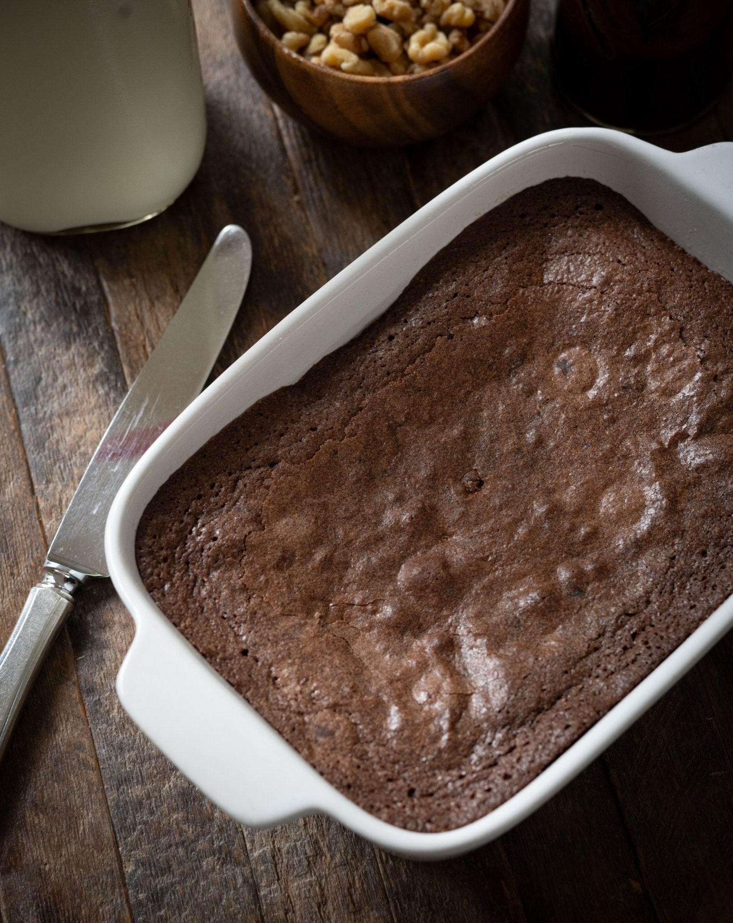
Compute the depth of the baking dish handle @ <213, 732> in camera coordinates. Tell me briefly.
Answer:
0.439 m or so.
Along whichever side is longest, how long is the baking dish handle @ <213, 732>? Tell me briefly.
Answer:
Estimated 0.083 m.
